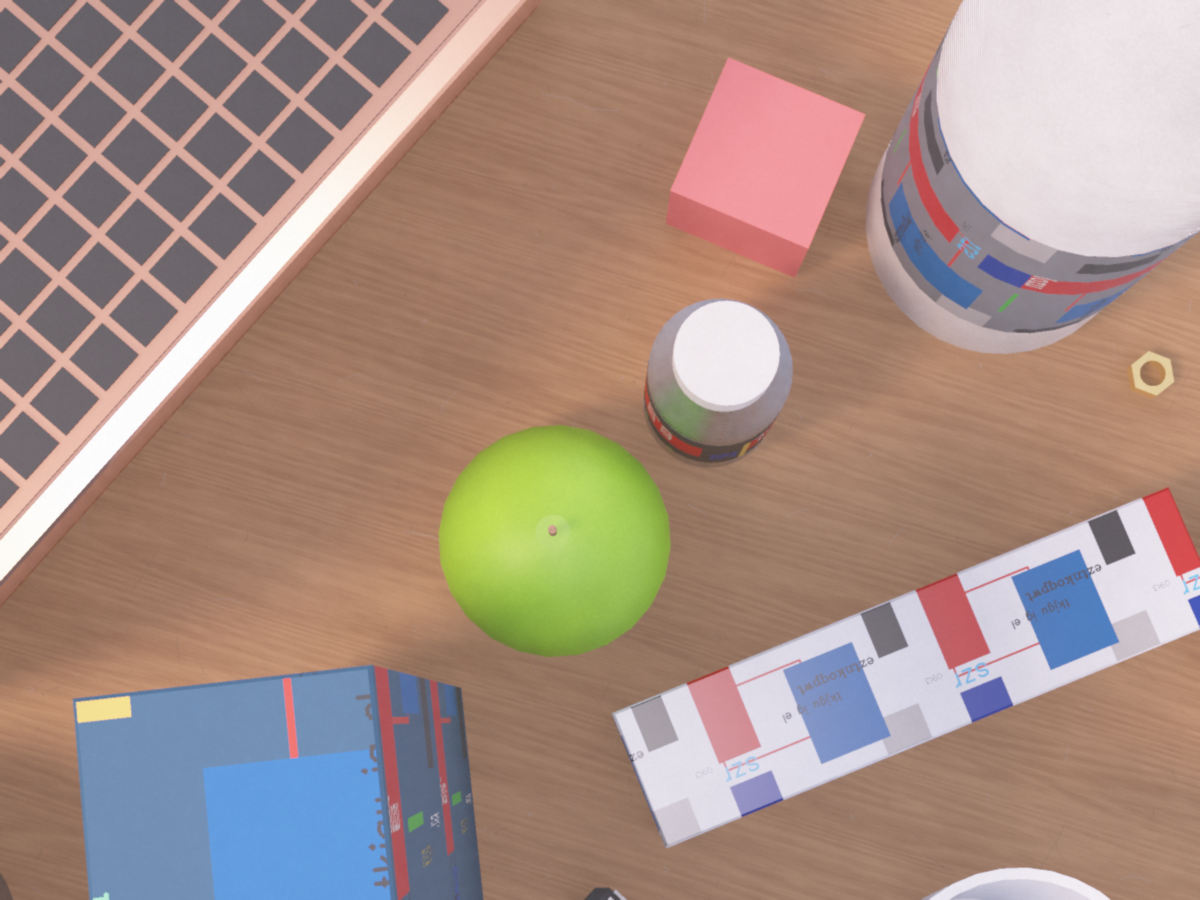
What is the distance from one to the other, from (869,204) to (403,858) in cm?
35.0

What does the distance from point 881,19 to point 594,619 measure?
0.23 metres

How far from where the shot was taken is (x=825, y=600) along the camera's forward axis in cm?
72.8

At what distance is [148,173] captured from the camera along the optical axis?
2.400 feet

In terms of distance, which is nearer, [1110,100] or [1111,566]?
[1110,100]

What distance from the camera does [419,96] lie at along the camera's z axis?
1.769 ft

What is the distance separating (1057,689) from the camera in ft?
2.38

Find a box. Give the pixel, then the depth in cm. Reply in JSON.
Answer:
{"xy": [914, 667], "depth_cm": 68.7}

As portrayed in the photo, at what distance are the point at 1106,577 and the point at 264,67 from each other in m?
0.32

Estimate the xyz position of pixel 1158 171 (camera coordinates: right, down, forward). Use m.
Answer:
(0.126, -0.063, 0.504)

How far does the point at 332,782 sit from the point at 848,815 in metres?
0.33

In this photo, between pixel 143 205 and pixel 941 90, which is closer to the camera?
pixel 941 90

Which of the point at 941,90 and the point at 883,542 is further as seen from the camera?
the point at 883,542

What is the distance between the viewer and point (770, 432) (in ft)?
2.41

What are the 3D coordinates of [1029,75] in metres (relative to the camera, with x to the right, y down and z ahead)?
(0.097, -0.084, 0.504)

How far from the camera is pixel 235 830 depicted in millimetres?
426

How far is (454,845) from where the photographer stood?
0.61 m

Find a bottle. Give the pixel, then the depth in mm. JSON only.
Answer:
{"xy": [716, 382], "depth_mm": 636}

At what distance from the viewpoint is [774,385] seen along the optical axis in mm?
654
